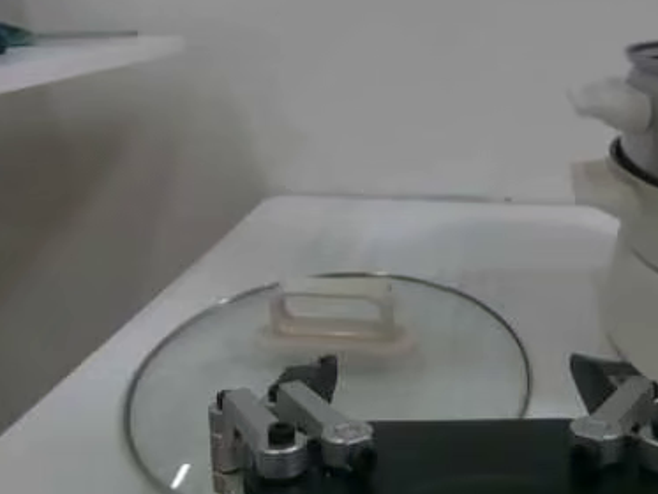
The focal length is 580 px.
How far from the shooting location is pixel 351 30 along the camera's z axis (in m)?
0.69

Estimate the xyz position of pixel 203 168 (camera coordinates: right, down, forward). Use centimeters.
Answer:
(-16.4, -10.6, 81.5)

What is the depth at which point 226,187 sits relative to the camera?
2.684ft

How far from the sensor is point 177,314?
532 mm

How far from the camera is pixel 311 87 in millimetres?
733

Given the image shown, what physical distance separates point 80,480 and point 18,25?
0.64 m

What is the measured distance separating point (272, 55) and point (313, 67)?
0.172 feet

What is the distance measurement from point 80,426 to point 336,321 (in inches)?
6.95

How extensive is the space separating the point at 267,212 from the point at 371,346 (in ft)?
1.23

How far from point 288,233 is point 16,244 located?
0.48m

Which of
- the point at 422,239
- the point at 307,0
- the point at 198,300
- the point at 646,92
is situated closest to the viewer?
the point at 646,92

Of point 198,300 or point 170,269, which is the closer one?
point 198,300

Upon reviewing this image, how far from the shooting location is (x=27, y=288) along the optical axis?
96.3cm

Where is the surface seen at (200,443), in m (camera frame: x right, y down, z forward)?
(-0.077, 0.121, 0.379)

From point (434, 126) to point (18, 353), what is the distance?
2.520ft

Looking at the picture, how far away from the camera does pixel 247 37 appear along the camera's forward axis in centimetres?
72.8

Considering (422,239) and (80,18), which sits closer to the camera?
(422,239)

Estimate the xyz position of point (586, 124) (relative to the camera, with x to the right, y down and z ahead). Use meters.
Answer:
(0.311, -0.149, 0.659)

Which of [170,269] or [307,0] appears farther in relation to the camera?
[170,269]

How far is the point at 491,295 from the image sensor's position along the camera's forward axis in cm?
51.8

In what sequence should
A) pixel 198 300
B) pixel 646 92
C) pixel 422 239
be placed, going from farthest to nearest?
pixel 422 239 → pixel 198 300 → pixel 646 92

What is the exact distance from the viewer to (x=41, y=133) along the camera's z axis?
848mm

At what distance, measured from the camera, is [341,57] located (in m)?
0.71
